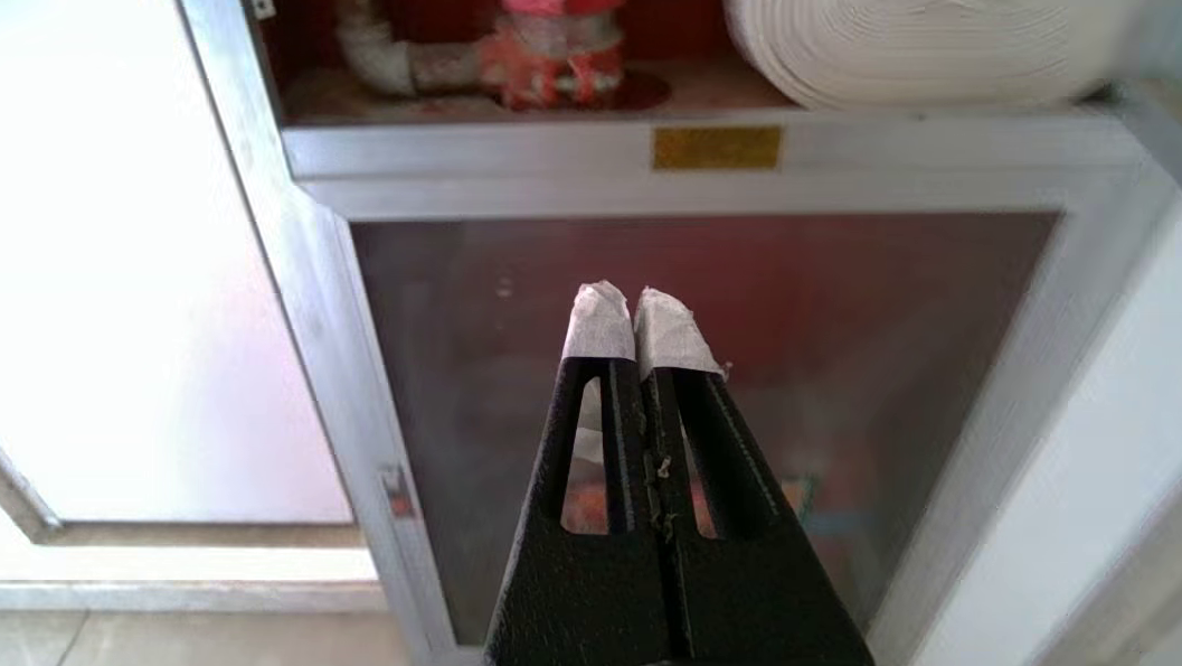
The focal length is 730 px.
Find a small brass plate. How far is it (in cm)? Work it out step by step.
Pixel: (715, 148)
Opposite edges: (650, 148), (781, 146)
Apparent size = √((781 - 650)² + (148 - 146)²) = 131 px
Physical size ≈ 9.2 cm
Distance = focal length · physical size / apparent size = 730 · 9.2 / 131 = 51.3 cm
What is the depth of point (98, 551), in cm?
120.8
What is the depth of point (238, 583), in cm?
125.3
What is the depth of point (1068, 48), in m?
0.49
